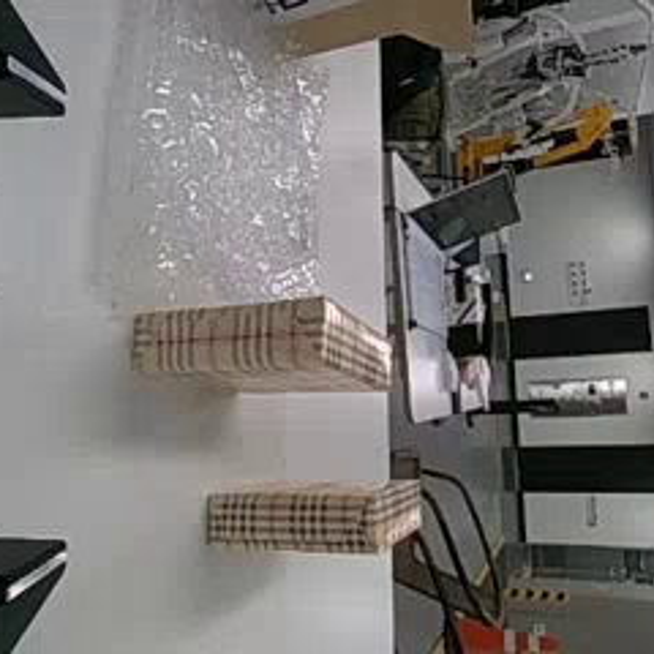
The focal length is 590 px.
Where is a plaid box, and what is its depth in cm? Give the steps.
Position in the image: (317, 519)
Edge pixels: (314, 485), (315, 550)
Size in pixels = sqrt((315 - 314)^2 + (550 - 485)^2) = 65 px
True size: about 3.4 cm
Distance = focal length * true size / size in pixels = 590 * 3.4 / 65 = 30.9 cm
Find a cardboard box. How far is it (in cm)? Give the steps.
Position in the image: (333, 31)
Edge pixels: (284, 27), (472, 27)
Size in pixels = 472 - 284 = 188 px
True size: about 14.5 cm
Distance = focal length * true size / size in pixels = 590 * 14.5 / 188 = 45.5 cm
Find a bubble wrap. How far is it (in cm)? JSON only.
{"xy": [211, 183], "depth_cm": 35.1}
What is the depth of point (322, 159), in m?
0.574
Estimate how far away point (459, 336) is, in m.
1.611
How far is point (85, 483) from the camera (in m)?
0.256
